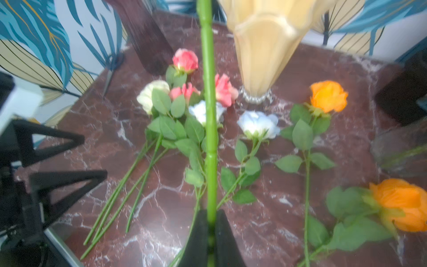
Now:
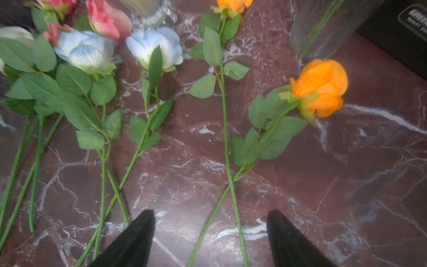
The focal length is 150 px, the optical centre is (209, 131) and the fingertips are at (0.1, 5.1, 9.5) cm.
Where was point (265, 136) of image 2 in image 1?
[344, 229]
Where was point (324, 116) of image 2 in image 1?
[403, 230]
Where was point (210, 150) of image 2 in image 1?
[286, 219]
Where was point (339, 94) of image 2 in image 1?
[425, 220]
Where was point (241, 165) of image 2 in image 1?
[317, 246]
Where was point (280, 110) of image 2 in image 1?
[359, 208]
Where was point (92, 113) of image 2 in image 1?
[200, 158]
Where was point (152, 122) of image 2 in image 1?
[241, 178]
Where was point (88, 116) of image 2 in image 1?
[199, 160]
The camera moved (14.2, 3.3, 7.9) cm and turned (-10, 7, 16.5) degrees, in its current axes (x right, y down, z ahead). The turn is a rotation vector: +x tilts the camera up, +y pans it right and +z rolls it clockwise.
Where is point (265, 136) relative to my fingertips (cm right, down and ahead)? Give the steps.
In image 1: (344, 229)
Lens distortion: small
Without the rotation = (344, 229) rotated by (10, -7, -16.5) degrees = (321, 156)
Shift in x = 321 − 265 = 56 px
Pixels from centre = 321 − 209 = 112 px
Depth = (focal length × move right − pixels from centre × move ahead) ÷ shift = (150 × 14.2 − 112 × 7.9) ÷ 56 = (2130 − 884.8) ÷ 56 = 1245.2 ÷ 56 = 22.2 cm
Right of the camera = (x − centre x) × depth ÷ focal length = (265 − 209) × 22.2 ÷ 150 = 8.3 cm
Down from the camera = (y − centre y) × depth ÷ focal length = (136 − 131) × 22.2 ÷ 150 = 0.7 cm
Offset = (right, down, depth) − fingertips = (8.3, 0.7, 22.2) − (0.1, 5.1, 9.5) = (8.2, -4.4, 12.7) cm
Would the fingertips close on that exact spot? no
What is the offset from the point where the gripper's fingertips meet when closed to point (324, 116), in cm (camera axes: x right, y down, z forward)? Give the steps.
In image 1: (403, 230)
Lens distortion: small
Without the rotation = (403, 230) rotated by (10, -7, -16.5) degrees = (364, 142)
Shift in x = 364 − 324 = 40 px
Pixels from centre = 364 − 209 = 155 px
Depth = (focal length × move right − pixels from centre × move ahead) ÷ shift = (150 × 14.2 − 155 × 7.9) ÷ 40 = (2130 − 1224.5) ÷ 40 = 905.5 ÷ 40 = 22.6 cm
Right of the camera ≈ 17.3 cm
Down from the camera ≈ -2.1 cm
Offset = (right, down, depth) − fingertips = (17.3, -2.1, 22.6) − (0.1, 5.1, 9.5) = (17.2, -7.2, 13.1) cm
Would the fingertips close on that exact spot? no
